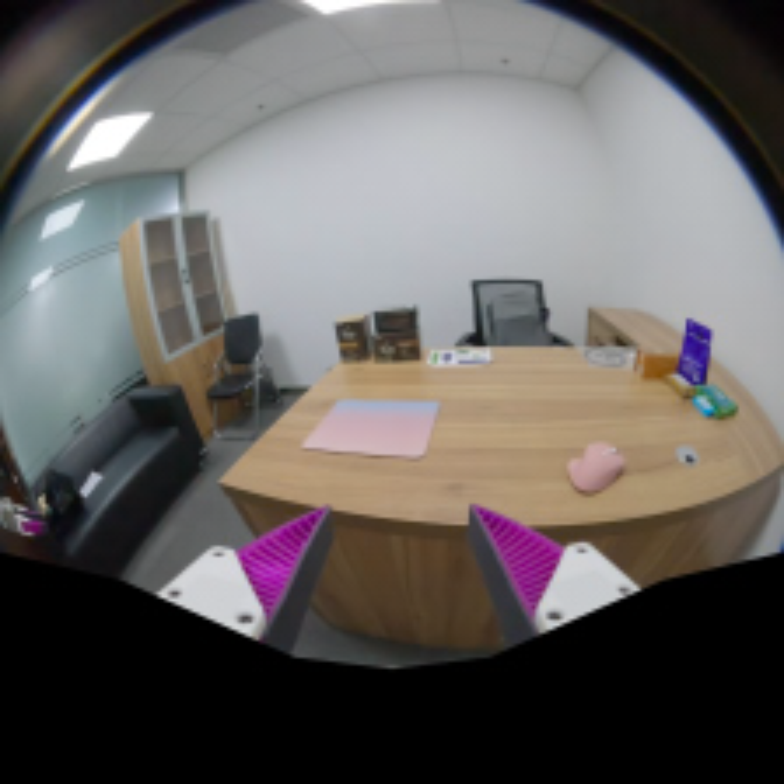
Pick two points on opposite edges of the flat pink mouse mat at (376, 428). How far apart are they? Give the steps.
Actual size ≈ 25.7 cm
Endpoints: (316, 428), (432, 428)
Apparent size = 432 - 316 = 116 px
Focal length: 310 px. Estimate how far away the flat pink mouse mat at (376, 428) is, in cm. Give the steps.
Depth = focal length × actual size / apparent size = 310 × 25.7 / 116 = 68.7 cm
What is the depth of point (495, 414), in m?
0.64
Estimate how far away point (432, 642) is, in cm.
70.7
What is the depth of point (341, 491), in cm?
48.6
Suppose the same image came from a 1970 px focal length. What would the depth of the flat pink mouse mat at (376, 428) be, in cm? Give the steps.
Depth = focal length × actual size / apparent size = 1970 × 25.7 / 116 = 436.5 cm
